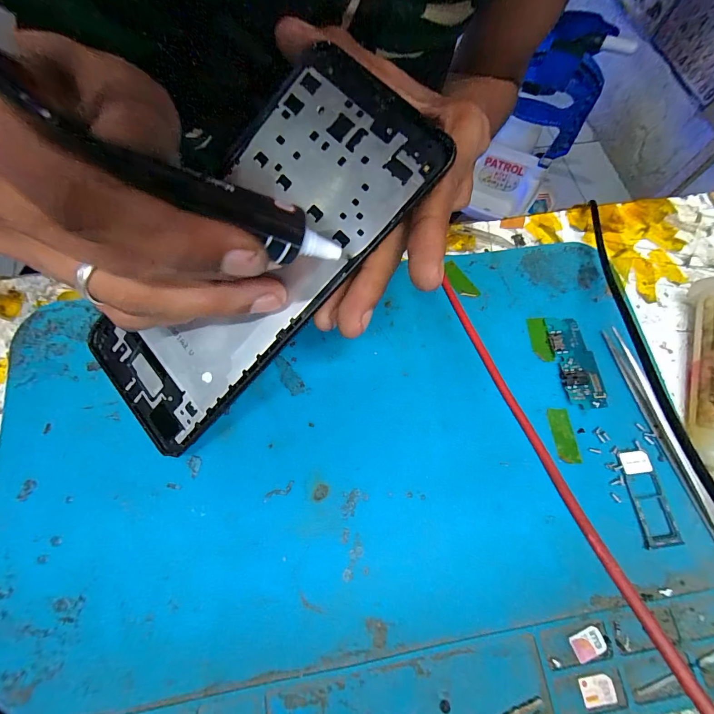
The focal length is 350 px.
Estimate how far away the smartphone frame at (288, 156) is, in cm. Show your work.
Opposite edges: (395, 93), (137, 421)
Actual size ≈ 16.5 cm
Size in pixels = √((395 - 137)² + (421 - 93)²) = 417 px
Depth = focal length × actual size / size in pixels = 350 × 16.5 / 417 = 13.8 cm
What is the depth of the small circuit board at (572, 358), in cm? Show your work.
Opposite edges: (560, 319), (590, 408)
Actual size ≈ 4.5 cm
Size in pixels = √((590 - 560)² + (408 - 319)²) = 94 px
Depth = focal length × actual size / size in pixels = 350 × 4.5 / 94 = 16.8 cm
